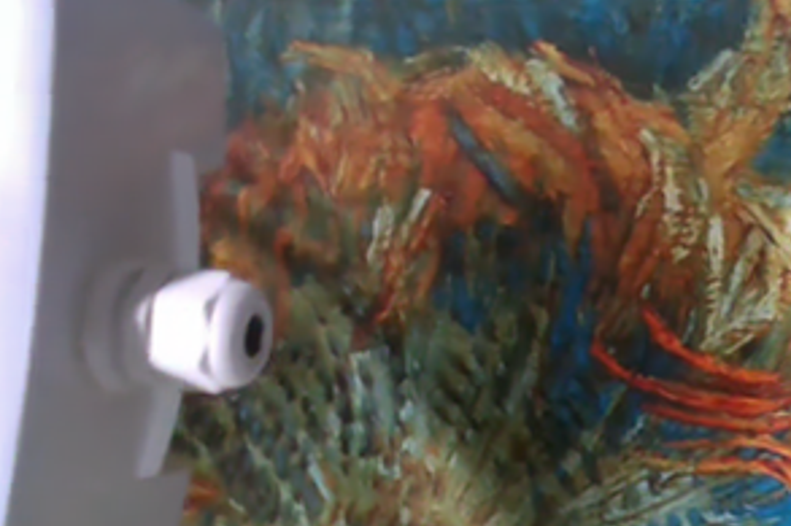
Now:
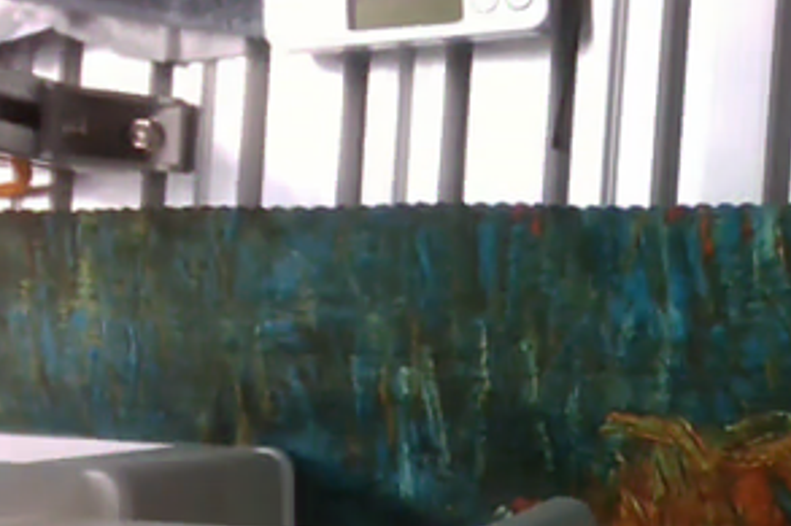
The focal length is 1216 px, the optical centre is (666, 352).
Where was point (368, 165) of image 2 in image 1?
out of view
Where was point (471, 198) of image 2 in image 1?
out of view
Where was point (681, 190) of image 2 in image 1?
out of view
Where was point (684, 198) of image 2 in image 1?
out of view
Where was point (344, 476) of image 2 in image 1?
hidden
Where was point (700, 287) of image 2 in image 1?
out of view
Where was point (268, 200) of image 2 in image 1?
out of view
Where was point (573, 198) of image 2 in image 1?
out of view
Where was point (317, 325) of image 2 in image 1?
out of view
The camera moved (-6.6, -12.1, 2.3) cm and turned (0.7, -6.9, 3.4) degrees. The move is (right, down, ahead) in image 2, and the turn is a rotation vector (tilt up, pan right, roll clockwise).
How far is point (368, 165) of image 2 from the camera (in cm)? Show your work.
Match in image 1: out of view, so can't triangulate
Estimated depth ≈ 45.1 cm
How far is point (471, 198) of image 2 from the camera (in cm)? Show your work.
Match in image 1: out of view, so can't triangulate
Estimated depth ≈ 44.3 cm
